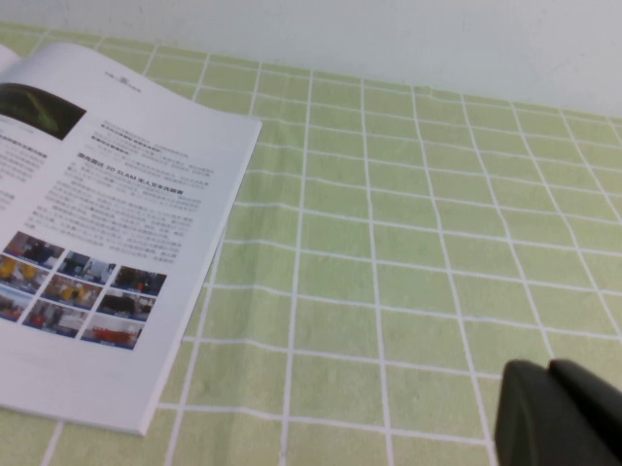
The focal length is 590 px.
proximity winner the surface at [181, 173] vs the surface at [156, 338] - The surface at [156, 338].
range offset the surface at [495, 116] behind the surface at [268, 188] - 14 cm.
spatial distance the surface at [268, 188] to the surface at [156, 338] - 15 cm.
